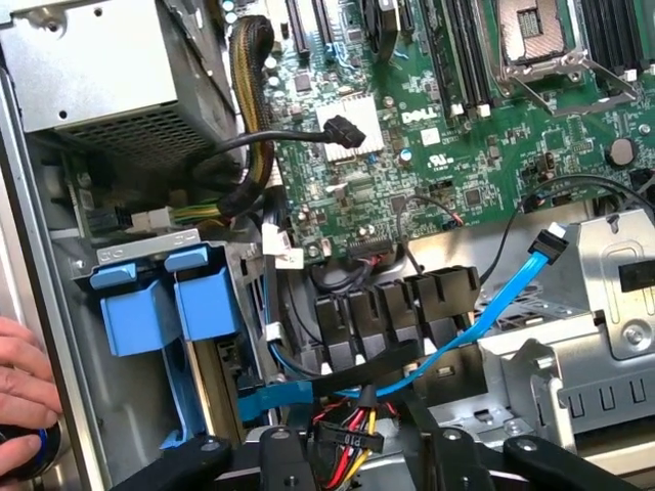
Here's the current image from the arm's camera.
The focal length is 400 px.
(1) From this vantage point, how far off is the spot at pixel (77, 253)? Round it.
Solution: About 7 in.
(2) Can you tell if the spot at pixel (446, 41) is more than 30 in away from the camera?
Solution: No.
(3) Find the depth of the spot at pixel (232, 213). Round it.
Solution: About 10 in.
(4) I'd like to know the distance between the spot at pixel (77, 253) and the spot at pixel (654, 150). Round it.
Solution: About 16 in.
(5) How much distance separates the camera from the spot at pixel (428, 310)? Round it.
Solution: About 9 in.
